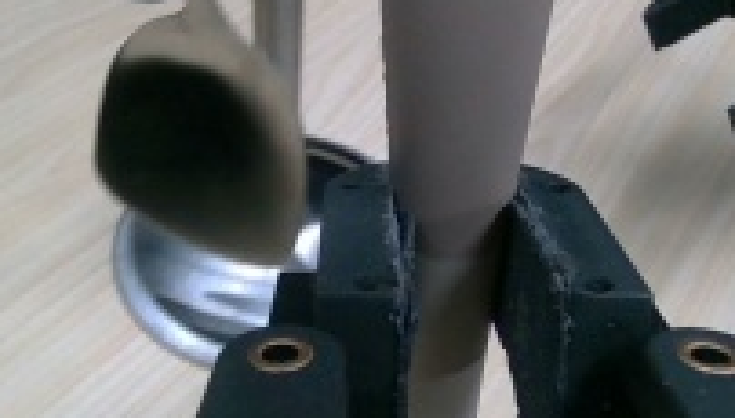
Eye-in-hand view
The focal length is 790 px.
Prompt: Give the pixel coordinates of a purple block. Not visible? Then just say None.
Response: None

Prompt: handle visible? (yes/no)
Response: Yes

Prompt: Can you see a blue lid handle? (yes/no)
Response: No

